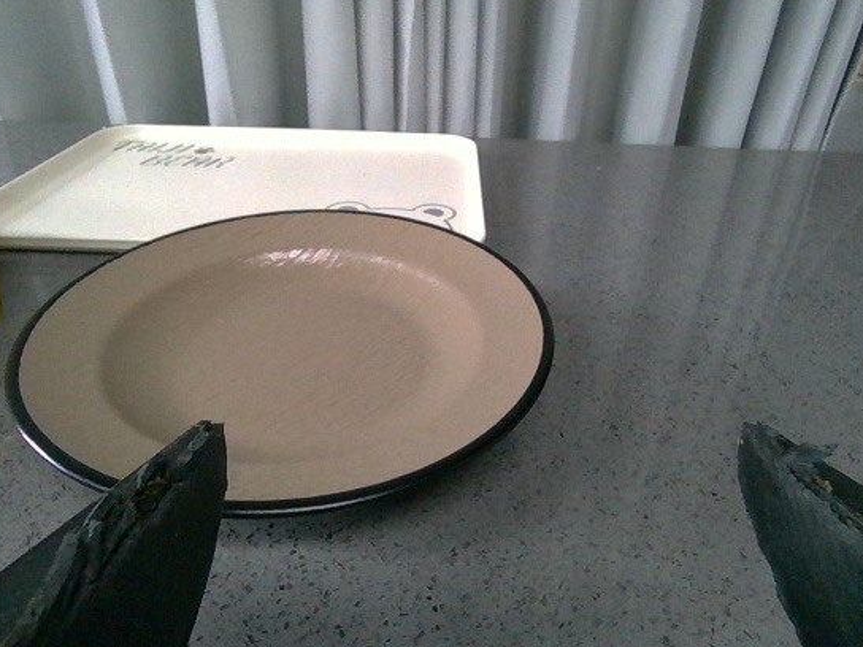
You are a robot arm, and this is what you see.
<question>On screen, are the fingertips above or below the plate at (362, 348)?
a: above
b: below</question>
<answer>b</answer>
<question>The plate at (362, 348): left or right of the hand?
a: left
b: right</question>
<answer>a</answer>
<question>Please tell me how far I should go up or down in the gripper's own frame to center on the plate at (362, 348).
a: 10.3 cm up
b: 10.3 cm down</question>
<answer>b</answer>
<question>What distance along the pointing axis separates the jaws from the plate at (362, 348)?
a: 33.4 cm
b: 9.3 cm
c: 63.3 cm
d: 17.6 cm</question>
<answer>d</answer>
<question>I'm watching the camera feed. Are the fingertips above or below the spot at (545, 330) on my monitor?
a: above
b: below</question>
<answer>b</answer>
